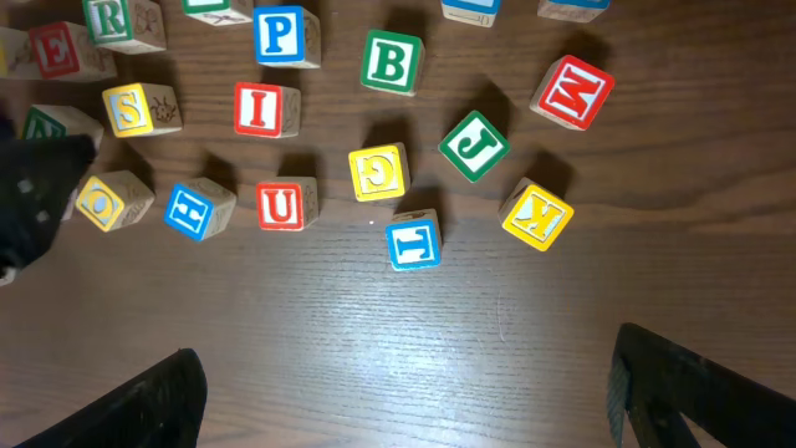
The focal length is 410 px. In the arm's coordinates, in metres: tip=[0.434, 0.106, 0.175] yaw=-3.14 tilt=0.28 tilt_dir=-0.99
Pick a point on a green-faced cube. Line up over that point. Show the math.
Green-faced cube: at (393, 50)
Where the gripper would land: (434, 232)
Error right in the picture ≈ -0.024 m
Error up in the picture ≈ 0.103 m
Picture right, in the arm's axes = (cos(yaw), sin(yaw)) = (cos(-3.14), sin(-3.14)) = (-1.000, -0.002)
Picture up, in the arm's axes = (-sin(yaw), cos(yaw)) = (0.002, -1.000)
Move = error right × picture right + error up × picture up = -0.024 × (-1.000, -0.002) + 0.103 × (0.002, -1.000) = (0.024, -0.103) m
New position = tip + move = (0.434, 0.106) + (0.024, -0.103) = (0.458, 0.003) m
Distance to move = √(0.024² + (-0.103)²) = 0.106 m
Lined up to begin with (within 0.02 m)? 0.106 ≥ 0.02, so no
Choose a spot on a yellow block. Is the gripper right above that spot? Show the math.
Yellow block: at (540, 215)
Where the gripper would land: (434, 232)
Error right in the picture ≈ 0.060 m
Error up in the picture ≈ 0.013 m
Picture right, in the arm's axes = (cos(yaw), sin(yaw)) = (cos(-3.14), sin(-3.14)) = (-1.000, -0.002)
Picture up, in the arm's axes = (-sin(yaw), cos(yaw)) = (0.002, -1.000)
Move = error right × picture right + error up × picture up = 0.060 × (-1.000, -0.002) + 0.013 × (0.002, -1.000) = (-0.060, -0.013) m
New position = tip + move = (0.434, 0.106) + (-0.060, -0.013) = (0.374, 0.093) m
Distance to move = √((-0.060)² + (-0.013)²) = 0.061 m
Lined up (within 0.02 m)? 0.061 ≥ 0.02, so no
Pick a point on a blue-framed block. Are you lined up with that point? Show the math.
Blue-framed block: at (277, 57)
Where the gripper would land: (434, 232)
Error right in the picture ≈ -0.092 m
Error up in the picture ≈ 0.101 m
Picture right, in the arm's axes = (cos(yaw), sin(yaw)) = (cos(-3.14), sin(-3.14)) = (-1.000, -0.002)
Picture up, in the arm's axes = (-sin(yaw), cos(yaw)) = (0.002, -1.000)
Move = error right × picture right + error up × picture up = -0.092 × (-1.000, -0.002) + 0.101 × (0.002, -1.000) = (0.092, -0.101) m
New position = tip + move = (0.434, 0.106) + (0.092, -0.101) = (0.526, 0.005) m
Distance to move = √(0.092² + (-0.101)²) = 0.137 m
Lined up (within 0.02 m)? 0.137 ≥ 0.02, so no
